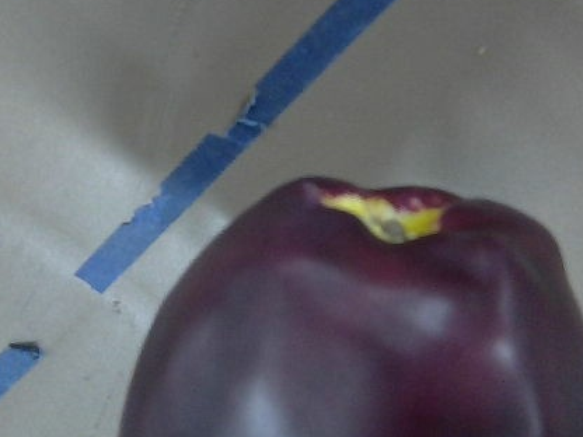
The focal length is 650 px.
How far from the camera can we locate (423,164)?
0.566ft

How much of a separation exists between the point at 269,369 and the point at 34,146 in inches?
3.42

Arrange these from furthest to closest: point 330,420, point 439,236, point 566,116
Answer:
point 566,116 > point 439,236 > point 330,420

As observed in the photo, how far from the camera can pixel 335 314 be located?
12.8cm

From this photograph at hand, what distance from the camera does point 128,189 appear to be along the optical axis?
6.76 inches

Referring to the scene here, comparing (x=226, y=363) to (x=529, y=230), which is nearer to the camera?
(x=226, y=363)

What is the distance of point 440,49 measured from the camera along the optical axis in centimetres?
15.7

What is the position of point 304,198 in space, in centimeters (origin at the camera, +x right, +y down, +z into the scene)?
(0.3, -0.5, 15.3)

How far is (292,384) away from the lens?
122mm

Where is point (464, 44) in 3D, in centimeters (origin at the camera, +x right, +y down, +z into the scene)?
(4.2, -4.2, 15.7)

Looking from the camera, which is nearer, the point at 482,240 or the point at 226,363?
the point at 226,363

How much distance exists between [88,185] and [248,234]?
49 mm

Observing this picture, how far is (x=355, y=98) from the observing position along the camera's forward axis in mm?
162

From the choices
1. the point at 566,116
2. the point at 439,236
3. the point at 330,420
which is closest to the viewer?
the point at 330,420

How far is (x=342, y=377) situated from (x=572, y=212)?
0.096 metres

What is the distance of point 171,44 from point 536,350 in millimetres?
110

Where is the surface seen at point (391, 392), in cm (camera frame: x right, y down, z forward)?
(1.8, 3.2, 12.1)

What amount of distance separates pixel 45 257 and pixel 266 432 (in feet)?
0.307

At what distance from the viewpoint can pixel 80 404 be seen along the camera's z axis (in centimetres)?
20.8

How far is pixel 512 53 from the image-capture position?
159 mm

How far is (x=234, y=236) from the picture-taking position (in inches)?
6.03
